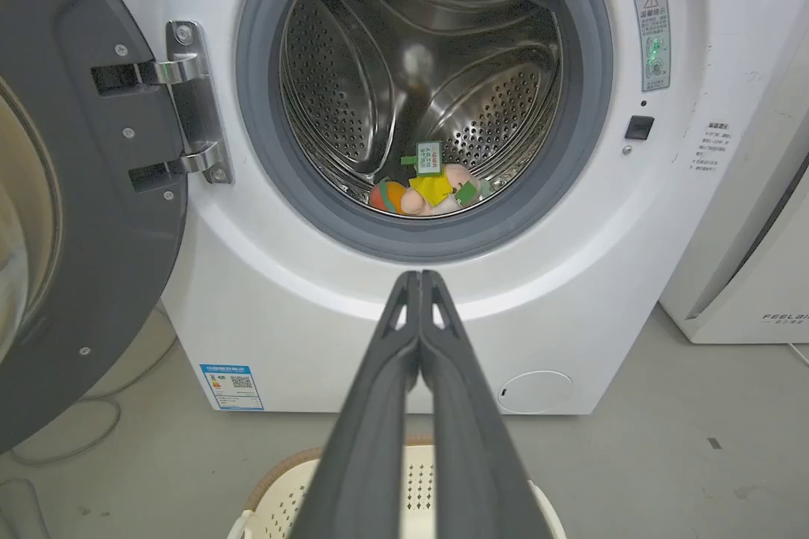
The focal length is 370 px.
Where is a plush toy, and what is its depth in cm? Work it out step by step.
Position in the image: (442, 193)
Edges: (400, 207), (476, 178)
Apparent span = √((476 − 400)² + (207 − 178)²) = 81 px
Actual span ≈ 12.2 cm
Distance = focal length × actual span ÷ apparent span = 370 × 12.2 ÷ 81 = 55.7 cm
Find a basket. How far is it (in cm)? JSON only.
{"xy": [276, 498], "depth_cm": 37.5}
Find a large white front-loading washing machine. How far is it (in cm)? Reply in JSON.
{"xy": [585, 98], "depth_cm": 33.6}
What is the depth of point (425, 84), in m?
0.671
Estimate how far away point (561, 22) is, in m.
0.314
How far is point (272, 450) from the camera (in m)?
0.551
